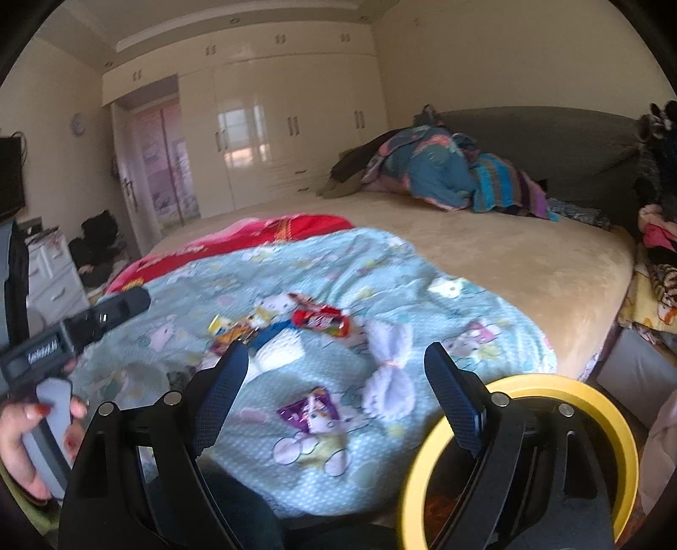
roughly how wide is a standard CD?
About 12 cm across
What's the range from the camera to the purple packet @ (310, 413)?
approximately 259 millimeters
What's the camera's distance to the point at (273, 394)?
approximately 289 millimeters
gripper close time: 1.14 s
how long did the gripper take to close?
1.14 s
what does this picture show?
A gripper's view of a bedroom, with wrappers and bundled cloth lying on a blue patterned sheet on the bed and a yellow-rimmed bin in front.
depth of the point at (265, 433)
approximately 236 millimeters
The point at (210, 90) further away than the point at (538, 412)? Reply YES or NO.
YES
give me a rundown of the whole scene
This is a bedroom with a big bed, partly covered by a light blue patterned sheet with wrappers and bundled cloth on it. A dark bin with a yellow rim is at the front right, and a hand is holding a gripper device at the left. Blankets are heaped by the headboard, and tall glossy wardrobes line the back wall.
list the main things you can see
A bed with a light blue patterned sheet, some wrappers, bundled white cloth, a yellow-rimmed bin, piled blankets, wardrobes and black gripper fingers.
